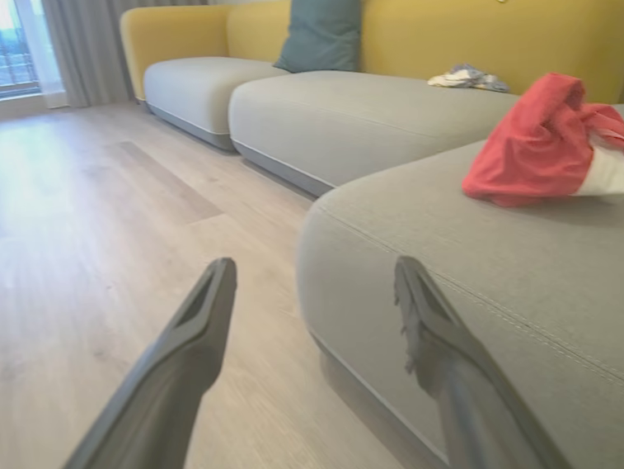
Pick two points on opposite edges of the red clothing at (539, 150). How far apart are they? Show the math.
Physical size ≈ 14.2 cm
Endpoints: (501, 120), (599, 198)
Apparent size = √((599 − 501)² + (198 − 120)²) = 125 px
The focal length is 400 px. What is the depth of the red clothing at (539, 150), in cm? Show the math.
Distance from the camera = focal length × physical size / apparent size = 400 × 14.2 / 125 = 45.4 cm
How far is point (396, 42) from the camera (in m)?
1.603
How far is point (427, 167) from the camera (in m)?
0.647
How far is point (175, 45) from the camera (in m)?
2.525
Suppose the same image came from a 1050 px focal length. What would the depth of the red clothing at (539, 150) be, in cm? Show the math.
Distance from the camera = focal length × physical size / apparent size = 1050 × 14.2 / 125 = 119.3 cm
